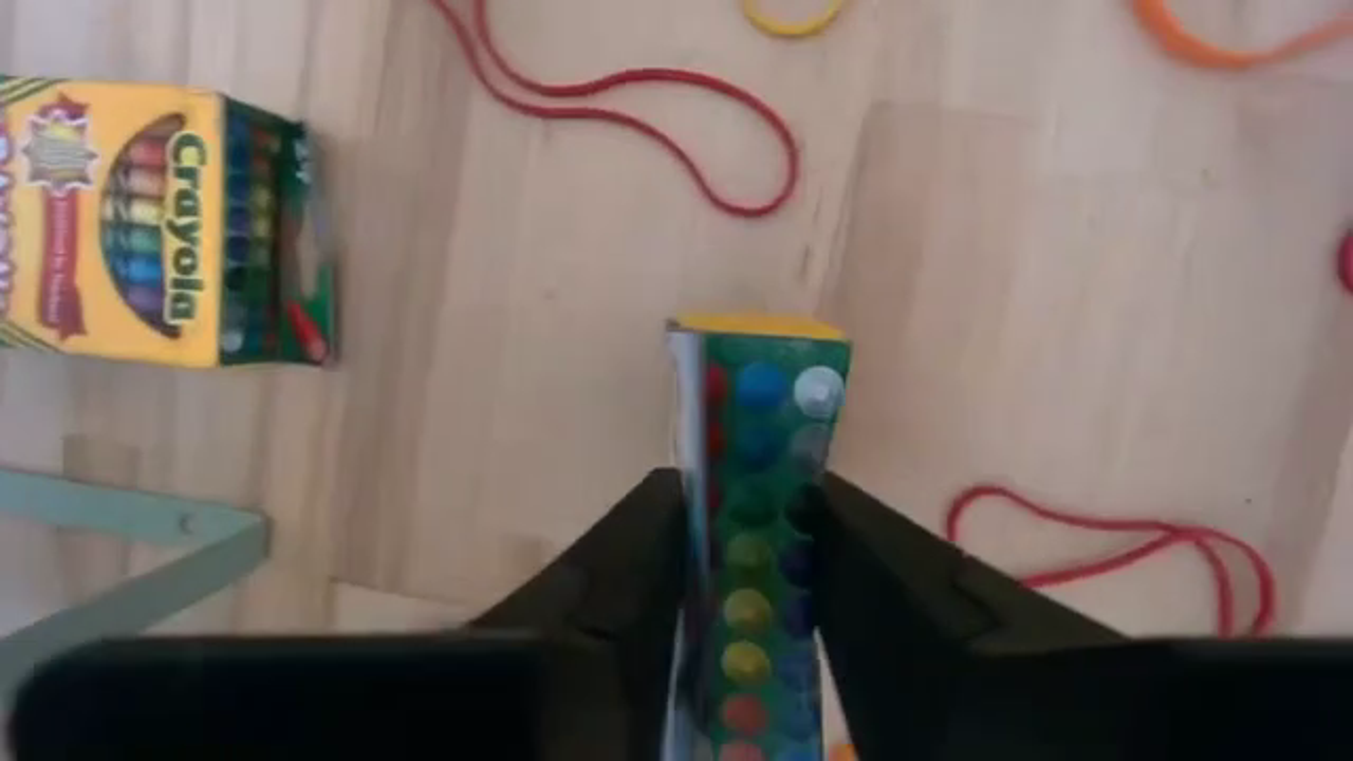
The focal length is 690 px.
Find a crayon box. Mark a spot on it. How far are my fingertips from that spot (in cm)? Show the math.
Where the fingertips would meet: at (745, 506), depth ≈ 11.0 cm
Crayon box: at (161, 220), depth ≈ 17.9 cm
Ahead = object depth − fingertip depth = 17.9 − 11.0 = 6.9 cm
Right of the fingertips ≈ -14.8 cm
Down from the fingertips ≈ -6.3 cm
Distance = √(ahead² + right² + down²) = √(6.9² + (-14.8)² + (-6.3)²) = 17.5 cm
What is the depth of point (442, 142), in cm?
19.6
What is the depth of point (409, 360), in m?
0.203
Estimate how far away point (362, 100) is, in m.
0.197
